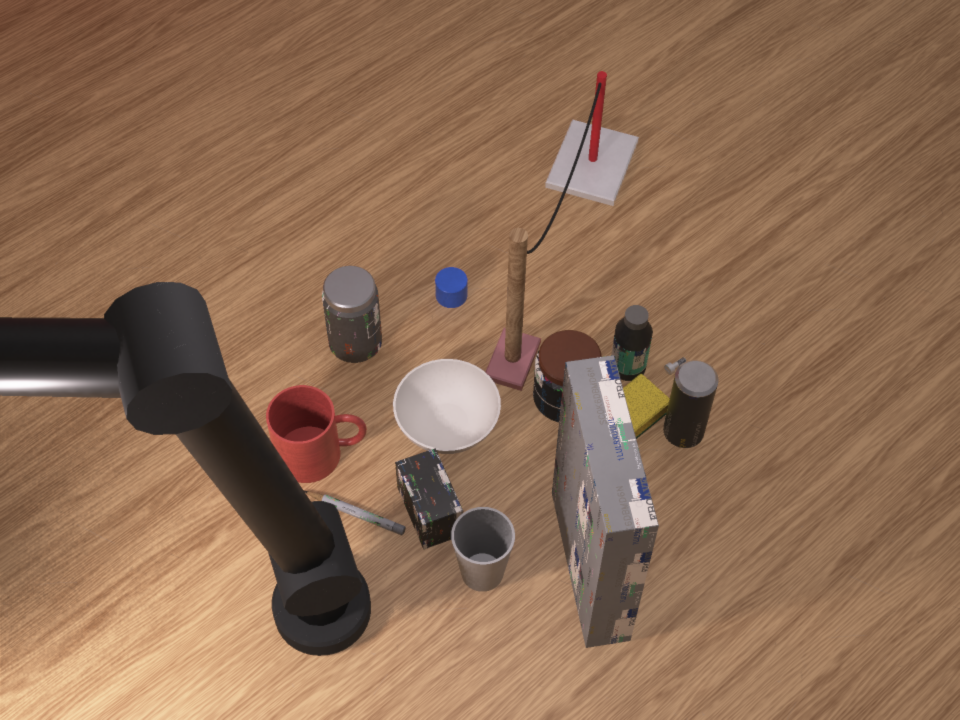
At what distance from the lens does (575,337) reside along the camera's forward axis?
5.993 ft

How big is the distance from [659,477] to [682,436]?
60 millimetres

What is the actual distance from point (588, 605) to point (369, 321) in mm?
472

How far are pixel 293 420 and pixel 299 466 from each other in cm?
7.9

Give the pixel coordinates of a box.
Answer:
(602, 501)

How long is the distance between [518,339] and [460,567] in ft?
1.05

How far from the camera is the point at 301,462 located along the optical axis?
178.0cm

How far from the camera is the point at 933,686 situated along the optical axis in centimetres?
168.5

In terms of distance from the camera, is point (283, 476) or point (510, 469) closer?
point (283, 476)

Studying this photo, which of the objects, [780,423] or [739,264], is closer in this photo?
[780,423]

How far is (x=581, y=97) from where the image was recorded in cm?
218.8

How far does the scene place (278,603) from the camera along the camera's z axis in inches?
66.85

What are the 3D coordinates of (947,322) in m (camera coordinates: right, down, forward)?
(0.636, -0.051, 1.967)

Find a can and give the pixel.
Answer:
(690, 403)

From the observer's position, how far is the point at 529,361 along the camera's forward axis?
191.0 cm

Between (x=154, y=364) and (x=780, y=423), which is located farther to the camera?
(x=780, y=423)

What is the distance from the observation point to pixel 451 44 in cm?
224.7

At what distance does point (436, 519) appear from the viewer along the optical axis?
1.72 m

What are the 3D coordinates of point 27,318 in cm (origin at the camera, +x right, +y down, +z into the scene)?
(-38.5, -3.5, 123.2)
